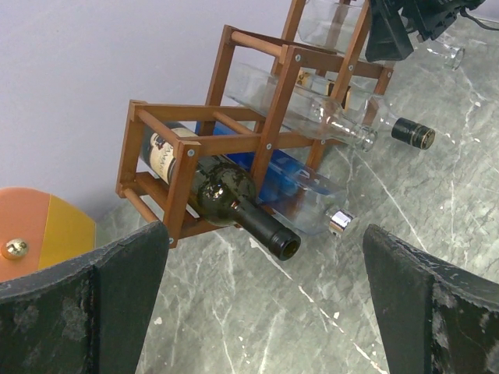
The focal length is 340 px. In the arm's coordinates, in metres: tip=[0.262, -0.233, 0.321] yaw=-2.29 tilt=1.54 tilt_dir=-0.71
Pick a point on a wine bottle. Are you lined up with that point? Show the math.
Wine bottle: pixel (305, 198)
Where the gripper would land, going straight down: (349, 361)
Error right in the image ~ -0.022 m
Error up in the image ~ 0.165 m
Image right, in the arm's axes = (cos(yaw), sin(yaw)) = (cos(-2.29), sin(-2.29)) = (-0.659, -0.752)
Image up, in the arm's axes = (-sin(yaw), cos(yaw)) = (0.752, -0.659)
Move = error right * image right + error up * image up = -0.022 * (-0.659, -0.752) + 0.165 * (0.752, -0.659) = (0.139, -0.092) m
New position = tip + move = (0.262, -0.233) + (0.139, -0.092) = (0.401, -0.325) m
Distance to move = sqrt(0.139**2 + (-0.092)**2) = 0.167 m
Lined up (within 0.02 m)? 0.167 >= 0.02, so no
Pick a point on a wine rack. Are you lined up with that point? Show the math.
Wine rack: pixel (296, 56)
Where the gripper would land, going straight down: (349, 361)
Error right in the image ~ 0.002 m
Error up in the image ~ 0.258 m
Image right, in the arm's axes = (cos(yaw), sin(yaw)) = (cos(-2.29), sin(-2.29)) = (-0.659, -0.752)
Image up, in the arm's axes = (-sin(yaw), cos(yaw)) = (0.752, -0.659)
Move = error right * image right + error up * image up = 0.002 * (-0.659, -0.752) + 0.258 * (0.752, -0.659) = (0.193, -0.172) m
New position = tip + move = (0.262, -0.233) + (0.193, -0.172) = (0.455, -0.405) m
Distance to move = sqrt(0.193**2 + (-0.172)**2) = 0.259 m
Lined up (within 0.02 m)? 0.259 >= 0.02, so no
